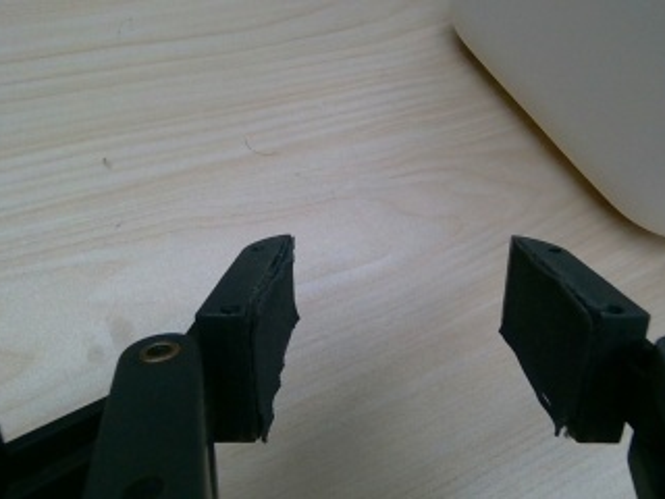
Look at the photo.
**Is it point 273,186 or point 348,71 that's closer to the camera?**
Point 273,186

**Figure out whether point 316,117 or point 25,398 is nearer the camera.**
Point 25,398

**Please tell me the depth of point 277,42 as seen from the camera. Use centimeters.**
About 21.4 cm

**Which object has the greater depth, point 400,283 or point 360,84?**
Point 360,84

**What's the 3D distance point 277,42 to point 25,398 (centimeters)?**
About 17.2 cm

**Point 400,283 is how far from point 273,186 (centimeters)?**
About 6.0 cm

**In the actual world, point 348,71 is how far from point 316,117 (centimeters)?**
About 3.4 cm

